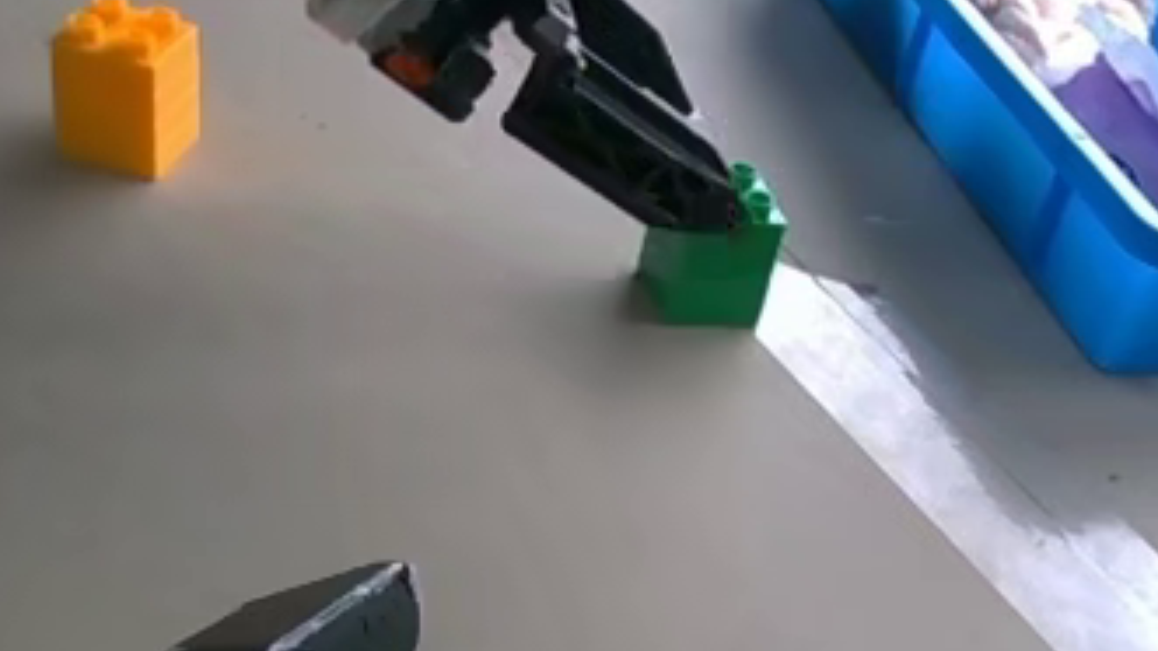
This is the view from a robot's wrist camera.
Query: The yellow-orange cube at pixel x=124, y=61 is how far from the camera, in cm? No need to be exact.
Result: about 38 cm
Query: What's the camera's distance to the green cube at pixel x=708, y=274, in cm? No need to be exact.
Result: about 41 cm
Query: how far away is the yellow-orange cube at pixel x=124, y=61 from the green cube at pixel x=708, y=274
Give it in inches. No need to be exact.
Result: about 7 in
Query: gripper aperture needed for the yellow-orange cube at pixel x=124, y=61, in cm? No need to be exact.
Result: about 4 cm
